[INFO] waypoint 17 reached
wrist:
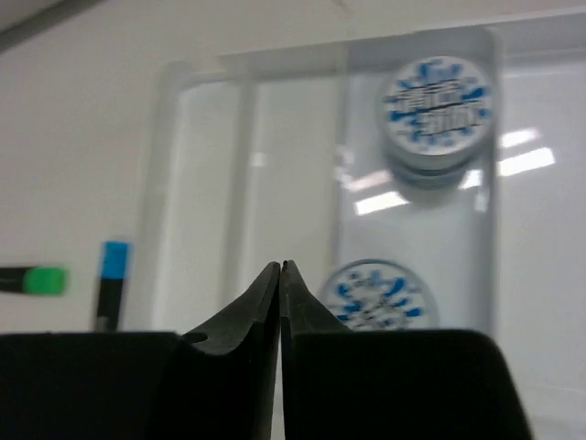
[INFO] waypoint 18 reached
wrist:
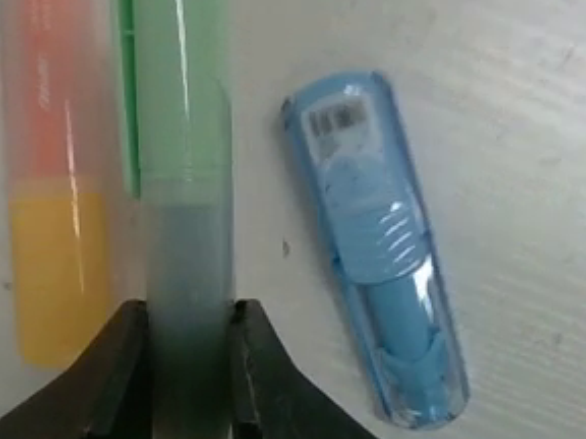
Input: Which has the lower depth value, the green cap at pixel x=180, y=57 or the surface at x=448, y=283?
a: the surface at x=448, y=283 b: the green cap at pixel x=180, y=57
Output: b: the green cap at pixel x=180, y=57
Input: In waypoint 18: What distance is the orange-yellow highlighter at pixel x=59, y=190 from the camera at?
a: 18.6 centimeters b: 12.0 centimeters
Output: a: 18.6 centimeters
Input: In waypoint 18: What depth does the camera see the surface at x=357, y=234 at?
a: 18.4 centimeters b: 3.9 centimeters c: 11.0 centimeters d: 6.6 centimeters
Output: a: 18.4 centimeters
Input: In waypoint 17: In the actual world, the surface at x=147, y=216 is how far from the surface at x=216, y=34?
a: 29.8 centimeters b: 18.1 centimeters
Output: b: 18.1 centimeters
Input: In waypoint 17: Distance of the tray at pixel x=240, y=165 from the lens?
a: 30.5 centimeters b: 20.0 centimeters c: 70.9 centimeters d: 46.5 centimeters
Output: a: 30.5 centimeters
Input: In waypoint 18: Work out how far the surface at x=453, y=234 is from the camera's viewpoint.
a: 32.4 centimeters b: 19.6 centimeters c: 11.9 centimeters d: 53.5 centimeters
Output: b: 19.6 centimeters
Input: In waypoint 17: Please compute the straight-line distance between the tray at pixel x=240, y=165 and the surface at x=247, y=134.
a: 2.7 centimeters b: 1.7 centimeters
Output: a: 2.7 centimeters
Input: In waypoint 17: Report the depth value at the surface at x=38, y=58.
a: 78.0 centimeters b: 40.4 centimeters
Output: b: 40.4 centimeters
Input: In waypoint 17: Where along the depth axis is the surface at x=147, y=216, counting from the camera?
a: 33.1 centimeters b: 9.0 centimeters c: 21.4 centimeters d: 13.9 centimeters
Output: a: 33.1 centimeters
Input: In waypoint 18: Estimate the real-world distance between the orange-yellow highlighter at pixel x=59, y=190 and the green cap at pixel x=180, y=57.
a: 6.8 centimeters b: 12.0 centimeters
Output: a: 6.8 centimeters
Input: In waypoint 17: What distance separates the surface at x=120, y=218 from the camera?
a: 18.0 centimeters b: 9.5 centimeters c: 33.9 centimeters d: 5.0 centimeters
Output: c: 33.9 centimeters
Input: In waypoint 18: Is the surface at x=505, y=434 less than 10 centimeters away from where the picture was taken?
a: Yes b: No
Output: b: No
